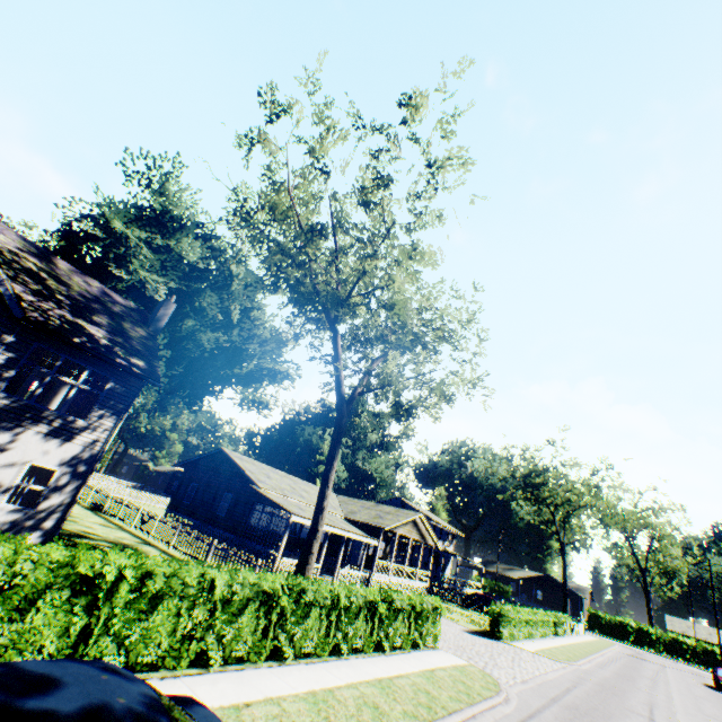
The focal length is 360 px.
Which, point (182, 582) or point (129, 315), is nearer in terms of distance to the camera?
point (182, 582)

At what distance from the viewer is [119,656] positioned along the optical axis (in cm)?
638

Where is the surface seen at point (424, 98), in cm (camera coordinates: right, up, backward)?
(225, 926, -1275)

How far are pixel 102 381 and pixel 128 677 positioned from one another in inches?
584

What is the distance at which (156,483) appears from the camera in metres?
72.6

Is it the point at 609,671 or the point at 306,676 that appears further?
the point at 609,671

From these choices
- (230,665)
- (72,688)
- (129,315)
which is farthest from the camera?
(129,315)

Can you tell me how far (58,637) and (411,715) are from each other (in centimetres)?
725

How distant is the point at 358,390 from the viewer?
745 inches

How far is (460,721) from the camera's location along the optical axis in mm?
8797

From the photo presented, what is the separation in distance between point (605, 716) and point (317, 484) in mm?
47034

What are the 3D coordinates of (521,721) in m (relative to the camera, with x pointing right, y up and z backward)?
(4.46, -10.01, -10.02)

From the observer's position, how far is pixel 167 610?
6.87 metres

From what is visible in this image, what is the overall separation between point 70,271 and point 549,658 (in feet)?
110

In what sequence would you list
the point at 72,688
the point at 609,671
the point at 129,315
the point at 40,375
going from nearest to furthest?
1. the point at 72,688
2. the point at 129,315
3. the point at 40,375
4. the point at 609,671

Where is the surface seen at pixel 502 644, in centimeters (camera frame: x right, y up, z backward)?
(821, -1646, -2094)

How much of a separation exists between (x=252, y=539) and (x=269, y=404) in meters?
36.4

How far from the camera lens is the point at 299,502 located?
27.9m

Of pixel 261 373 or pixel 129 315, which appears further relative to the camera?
pixel 261 373

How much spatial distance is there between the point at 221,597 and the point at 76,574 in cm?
298

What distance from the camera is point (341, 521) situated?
2920cm

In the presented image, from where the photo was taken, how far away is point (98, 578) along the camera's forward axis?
6023 millimetres

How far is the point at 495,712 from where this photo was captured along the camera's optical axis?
1013 centimetres
